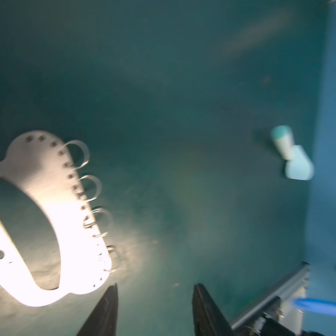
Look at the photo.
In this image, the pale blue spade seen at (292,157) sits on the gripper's right.
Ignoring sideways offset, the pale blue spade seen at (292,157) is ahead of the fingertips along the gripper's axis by 13in.
